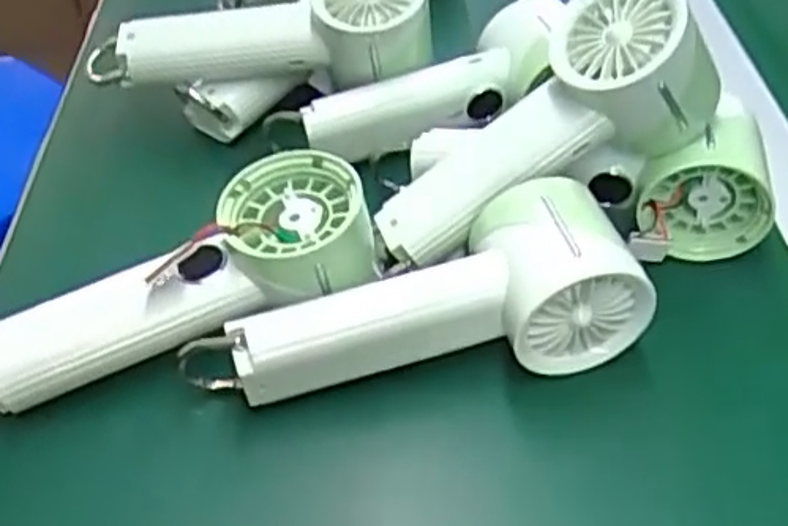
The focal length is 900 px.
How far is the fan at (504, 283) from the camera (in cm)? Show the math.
Edges: (187, 381), (588, 191)
Real size ≈ 18.9 cm
Size in pixels = √((588 - 187)² + (381 - 191)²) = 444 px
Depth = focal length × real size / size in pixels = 900 × 18.9 / 444 = 38.3 cm
